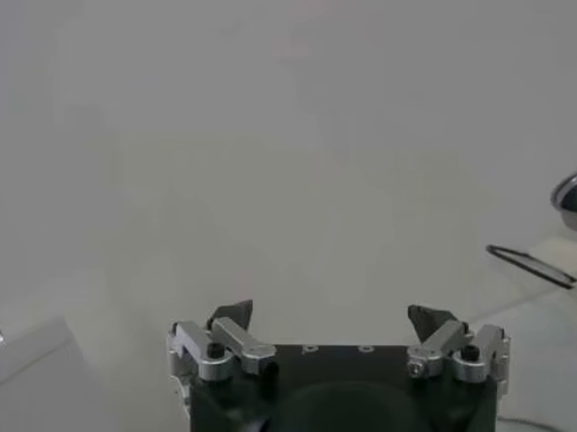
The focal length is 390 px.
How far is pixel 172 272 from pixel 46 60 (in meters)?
0.41

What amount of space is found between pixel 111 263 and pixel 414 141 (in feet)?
1.86

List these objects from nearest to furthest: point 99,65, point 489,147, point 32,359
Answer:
point 32,359 → point 489,147 → point 99,65

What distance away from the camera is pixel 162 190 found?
675 millimetres

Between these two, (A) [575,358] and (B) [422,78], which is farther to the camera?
(B) [422,78]

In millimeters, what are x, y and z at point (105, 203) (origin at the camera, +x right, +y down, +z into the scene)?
(-318, -21, 691)

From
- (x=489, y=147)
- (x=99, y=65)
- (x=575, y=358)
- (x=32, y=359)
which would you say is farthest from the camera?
(x=99, y=65)

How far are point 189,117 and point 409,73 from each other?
36.2cm

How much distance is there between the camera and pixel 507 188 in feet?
1.98

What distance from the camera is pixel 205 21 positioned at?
0.62 metres

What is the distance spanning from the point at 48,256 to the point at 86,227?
0.308 feet

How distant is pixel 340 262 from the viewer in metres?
0.66

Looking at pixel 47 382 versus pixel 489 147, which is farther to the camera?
pixel 489 147

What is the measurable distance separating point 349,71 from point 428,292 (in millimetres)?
392

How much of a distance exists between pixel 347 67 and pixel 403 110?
0.11 metres

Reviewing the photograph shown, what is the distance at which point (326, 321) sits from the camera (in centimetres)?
68.2

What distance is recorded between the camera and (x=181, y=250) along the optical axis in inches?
27.13

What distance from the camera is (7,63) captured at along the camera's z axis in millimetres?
673

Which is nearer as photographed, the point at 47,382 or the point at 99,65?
the point at 47,382

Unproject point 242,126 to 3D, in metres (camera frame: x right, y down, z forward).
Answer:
(-0.074, -0.147, 0.641)

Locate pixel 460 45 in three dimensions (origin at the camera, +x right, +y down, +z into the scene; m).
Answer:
(0.264, -0.262, 0.577)

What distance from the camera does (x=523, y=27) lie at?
560 mm

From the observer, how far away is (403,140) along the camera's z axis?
0.61 meters
